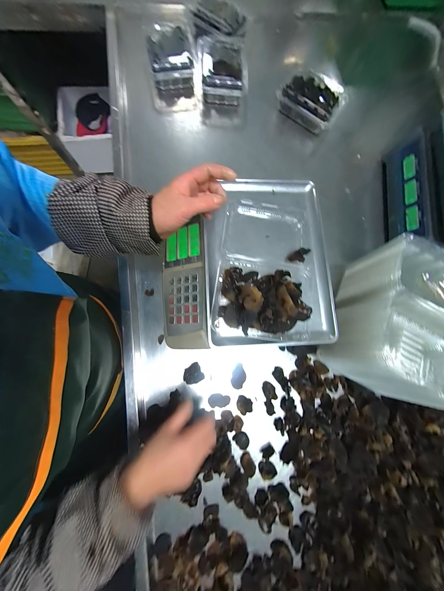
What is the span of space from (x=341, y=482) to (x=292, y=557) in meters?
0.17

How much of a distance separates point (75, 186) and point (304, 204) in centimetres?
39.9

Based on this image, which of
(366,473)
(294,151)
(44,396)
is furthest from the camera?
(294,151)

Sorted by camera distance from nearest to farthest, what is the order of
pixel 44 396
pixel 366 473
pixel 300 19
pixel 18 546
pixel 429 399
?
pixel 44 396 → pixel 18 546 → pixel 429 399 → pixel 366 473 → pixel 300 19

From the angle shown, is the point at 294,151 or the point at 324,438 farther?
the point at 294,151

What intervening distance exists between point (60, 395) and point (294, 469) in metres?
0.48

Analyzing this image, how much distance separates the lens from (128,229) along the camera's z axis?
25.4cm

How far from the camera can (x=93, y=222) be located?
249 millimetres

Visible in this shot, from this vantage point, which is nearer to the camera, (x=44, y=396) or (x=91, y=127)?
(x=44, y=396)

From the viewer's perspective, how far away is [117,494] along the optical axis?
0.24 metres

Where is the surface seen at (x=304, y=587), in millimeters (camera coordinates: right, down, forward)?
(157, 552, 369)

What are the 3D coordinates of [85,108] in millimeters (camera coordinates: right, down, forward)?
(-804, -1103, 1147)

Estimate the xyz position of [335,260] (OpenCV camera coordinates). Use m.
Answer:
(0.303, -0.093, 0.521)

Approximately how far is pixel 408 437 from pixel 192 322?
0.51m

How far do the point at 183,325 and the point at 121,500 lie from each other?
25.4 cm

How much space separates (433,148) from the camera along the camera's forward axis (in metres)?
0.49

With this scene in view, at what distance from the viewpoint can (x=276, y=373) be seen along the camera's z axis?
45.3 centimetres

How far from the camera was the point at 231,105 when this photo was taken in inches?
23.06

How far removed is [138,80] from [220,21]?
12.52 inches

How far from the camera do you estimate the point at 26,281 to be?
17.1 cm

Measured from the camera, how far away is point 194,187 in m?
0.28

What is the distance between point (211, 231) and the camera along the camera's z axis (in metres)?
0.37

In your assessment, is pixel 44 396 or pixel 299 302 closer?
pixel 44 396
